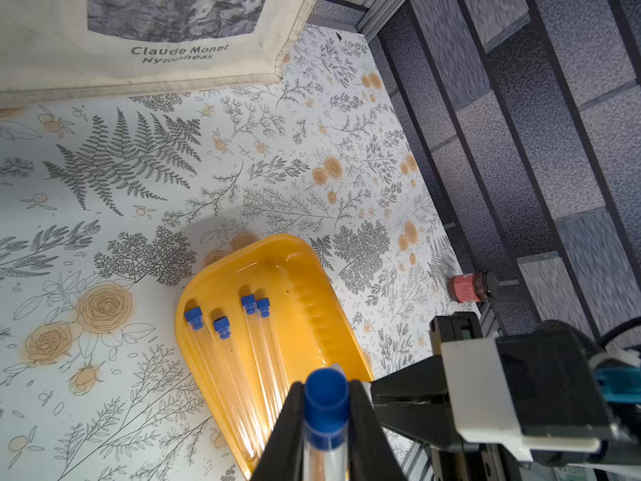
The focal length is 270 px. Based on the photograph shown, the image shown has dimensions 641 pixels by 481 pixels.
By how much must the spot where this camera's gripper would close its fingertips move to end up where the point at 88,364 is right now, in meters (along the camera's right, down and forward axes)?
(-0.197, 0.048, 0.136)

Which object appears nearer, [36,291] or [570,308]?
[36,291]

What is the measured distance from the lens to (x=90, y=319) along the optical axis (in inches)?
9.37

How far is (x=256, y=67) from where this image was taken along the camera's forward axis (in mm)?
400

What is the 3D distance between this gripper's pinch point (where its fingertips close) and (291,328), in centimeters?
26.4

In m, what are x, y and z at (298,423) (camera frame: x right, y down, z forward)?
(-0.006, 0.048, 0.076)

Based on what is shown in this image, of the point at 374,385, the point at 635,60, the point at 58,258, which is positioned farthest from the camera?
the point at 635,60

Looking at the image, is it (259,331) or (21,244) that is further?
(259,331)

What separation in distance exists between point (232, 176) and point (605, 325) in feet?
2.542

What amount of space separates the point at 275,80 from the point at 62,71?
0.268 m

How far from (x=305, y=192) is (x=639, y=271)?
0.629 metres

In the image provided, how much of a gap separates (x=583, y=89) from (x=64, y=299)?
77.4 centimetres

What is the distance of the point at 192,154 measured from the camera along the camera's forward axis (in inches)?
12.88

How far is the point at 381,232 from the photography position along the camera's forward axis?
1.673 ft

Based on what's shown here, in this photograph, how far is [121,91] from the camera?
0.288m

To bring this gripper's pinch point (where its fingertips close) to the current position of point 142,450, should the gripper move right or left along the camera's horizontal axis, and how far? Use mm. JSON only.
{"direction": "left", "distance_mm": 156}

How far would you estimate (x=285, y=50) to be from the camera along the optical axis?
0.410 m

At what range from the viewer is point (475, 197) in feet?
2.107

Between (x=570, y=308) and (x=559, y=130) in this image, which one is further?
(x=570, y=308)

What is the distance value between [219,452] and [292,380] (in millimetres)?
98

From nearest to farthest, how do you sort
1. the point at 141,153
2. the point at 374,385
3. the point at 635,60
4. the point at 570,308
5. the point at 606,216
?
the point at 374,385 < the point at 141,153 < the point at 635,60 < the point at 606,216 < the point at 570,308

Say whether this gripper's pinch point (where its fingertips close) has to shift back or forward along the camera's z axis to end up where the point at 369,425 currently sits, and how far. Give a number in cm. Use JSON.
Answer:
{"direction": "back", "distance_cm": 2.4}

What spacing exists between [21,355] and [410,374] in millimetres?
292

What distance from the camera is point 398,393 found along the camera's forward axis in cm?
17.7

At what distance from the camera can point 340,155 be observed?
0.490 m

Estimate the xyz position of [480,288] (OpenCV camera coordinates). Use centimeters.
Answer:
(32.3, 9.0, 54.1)

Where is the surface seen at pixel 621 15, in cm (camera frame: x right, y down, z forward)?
(46.9, -32.9, 41.3)
